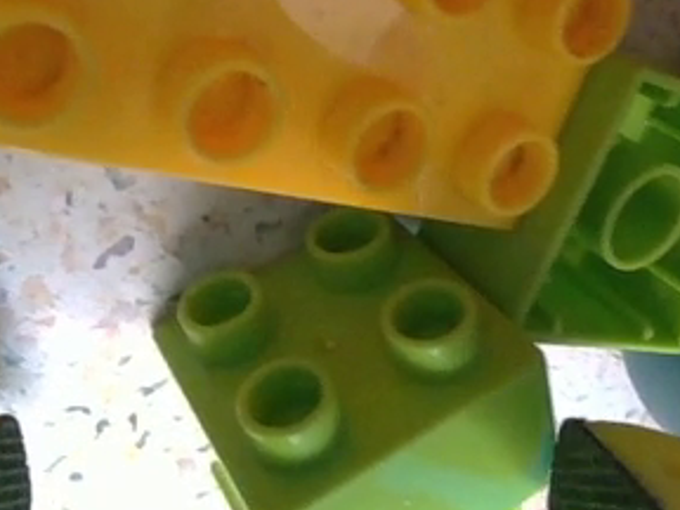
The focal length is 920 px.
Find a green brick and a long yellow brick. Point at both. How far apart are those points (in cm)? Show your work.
Green brick: at (348, 421), depth ≈ 8.6 cm
Long yellow brick: at (256, 48), depth ≈ 7.3 cm
Difference across the image ≈ 3.5 cm
Depth difference = 8.6 - 7.3 = 1.3 cm
Distance = sqrt(difference across the image^2 + depth difference^2) = sqrt(3.5^2 + 1.3^2) = 3.7 cm
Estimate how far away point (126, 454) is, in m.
0.111
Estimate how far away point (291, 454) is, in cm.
8.3
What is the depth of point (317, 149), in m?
0.080
